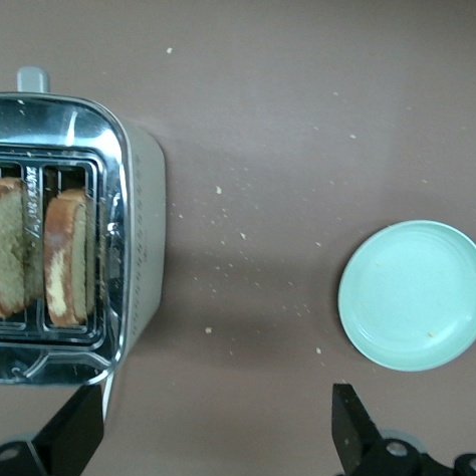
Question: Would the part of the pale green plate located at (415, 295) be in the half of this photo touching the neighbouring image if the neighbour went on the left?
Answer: no

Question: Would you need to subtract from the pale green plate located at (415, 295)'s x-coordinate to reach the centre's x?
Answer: yes

